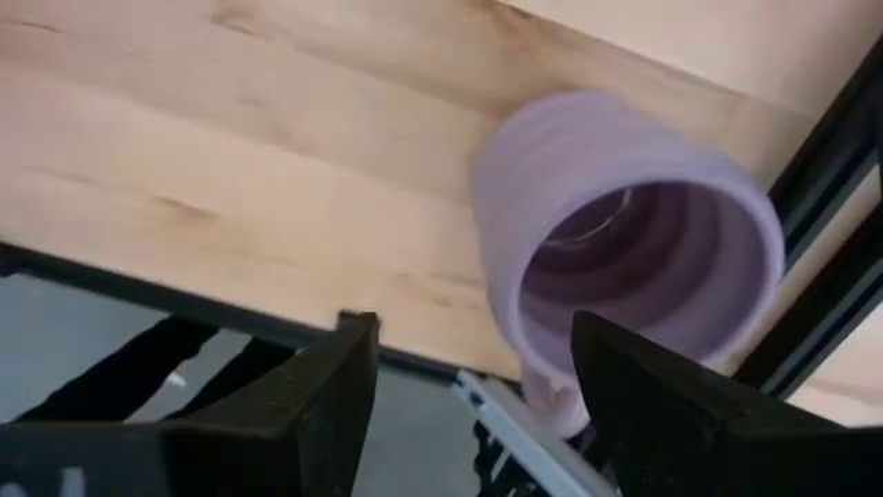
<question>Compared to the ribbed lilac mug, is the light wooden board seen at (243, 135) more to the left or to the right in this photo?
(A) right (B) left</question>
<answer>B</answer>
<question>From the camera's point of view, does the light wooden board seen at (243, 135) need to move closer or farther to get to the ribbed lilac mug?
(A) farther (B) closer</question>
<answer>B</answer>
